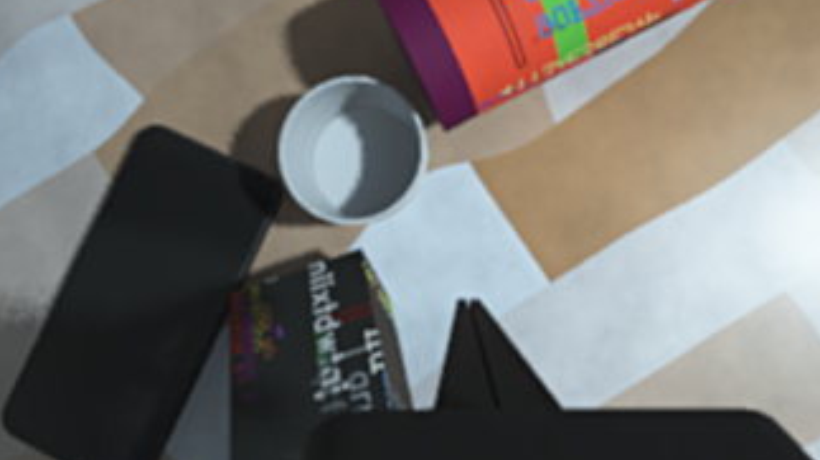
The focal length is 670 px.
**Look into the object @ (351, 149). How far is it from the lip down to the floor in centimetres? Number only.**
3.8

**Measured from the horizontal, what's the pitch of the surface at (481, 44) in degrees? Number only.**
30

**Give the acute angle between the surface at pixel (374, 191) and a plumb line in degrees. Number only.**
90

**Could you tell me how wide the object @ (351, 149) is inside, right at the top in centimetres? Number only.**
5.6

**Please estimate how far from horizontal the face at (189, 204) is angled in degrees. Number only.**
0

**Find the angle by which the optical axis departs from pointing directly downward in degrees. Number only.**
6

